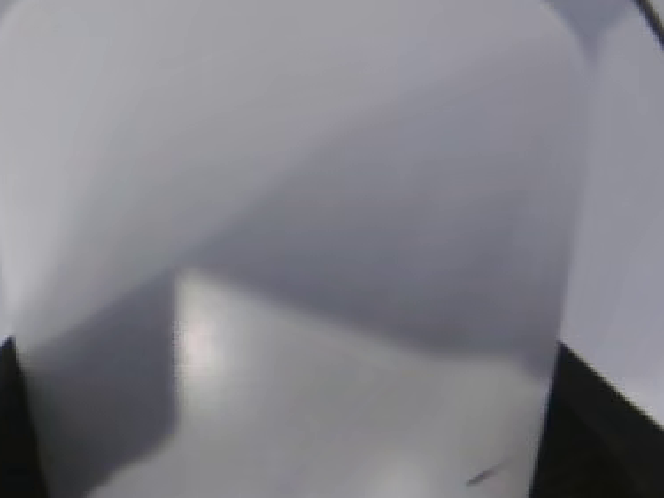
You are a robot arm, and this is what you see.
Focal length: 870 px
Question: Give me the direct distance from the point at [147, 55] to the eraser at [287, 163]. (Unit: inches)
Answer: 0.7 inches

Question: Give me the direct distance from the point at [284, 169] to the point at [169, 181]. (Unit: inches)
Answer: 0.5 inches

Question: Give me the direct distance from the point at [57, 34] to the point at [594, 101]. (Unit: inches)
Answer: 5.0 inches

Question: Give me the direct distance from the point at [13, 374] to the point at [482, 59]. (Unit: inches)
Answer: 2.5 inches

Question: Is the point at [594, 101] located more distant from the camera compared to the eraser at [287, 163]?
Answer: yes

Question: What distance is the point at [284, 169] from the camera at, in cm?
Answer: 8.7 centimeters

